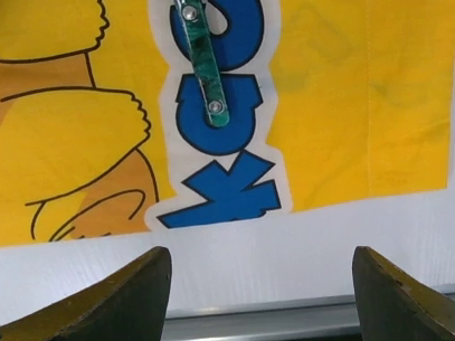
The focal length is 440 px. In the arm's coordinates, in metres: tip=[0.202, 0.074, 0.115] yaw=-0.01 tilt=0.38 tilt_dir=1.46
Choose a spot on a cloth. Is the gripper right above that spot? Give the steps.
Cloth: at (64, 130)
Where the gripper would land: (255, 140)
Gap right in the picture: about -0.101 m
Gap up in the picture: about 0.007 m
Picture right, in the arm's axes = (cos(yaw), sin(yaw)) = (cos(-0.01), sin(-0.01)) = (1.000, -0.010)
Picture up, in the arm's axes = (-sin(yaw), cos(yaw)) = (0.010, 1.000)
Move = gap right * picture right + gap up * picture up = -0.101 * (1.000, -0.010) + 0.007 * (0.010, 1.000) = (-0.101, 0.008) m
Goal = tip + move = (0.202, 0.074) + (-0.101, 0.008) = (0.101, 0.082) m
Distance to move = sqrt((-0.101)^2 + 0.008^2) = 0.101 m
Lined up (within 0.02 m)? 0.101 >= 0.02, so no
